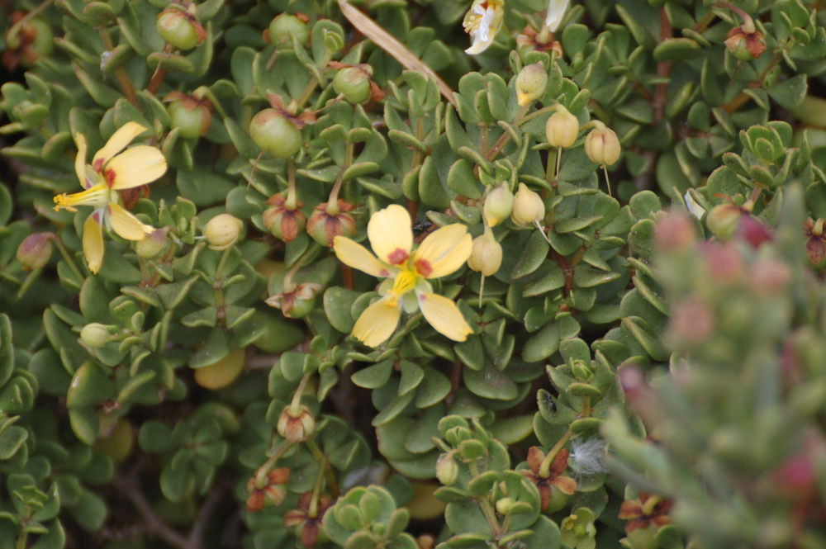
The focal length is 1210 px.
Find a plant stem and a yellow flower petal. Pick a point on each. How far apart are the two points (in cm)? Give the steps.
Plant stem: at (121, 73), depth ≈ 23.7 cm
Yellow flower petal: at (135, 168), depth ≈ 22.0 cm
Offset across the image ≈ 2.1 cm
Depth offset = 23.7 - 22.0 = 1.7 cm
Distance = √(offset across the image² + depth offset²) = √(2.1² + 1.7²) = 2.7 cm
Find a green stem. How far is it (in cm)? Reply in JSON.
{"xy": [486, 506], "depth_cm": 20.6}
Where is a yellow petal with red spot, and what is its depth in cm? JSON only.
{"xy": [391, 234], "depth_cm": 20.9}
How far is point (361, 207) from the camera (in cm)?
22.7
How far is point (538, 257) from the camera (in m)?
0.214
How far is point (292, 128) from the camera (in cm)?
21.9
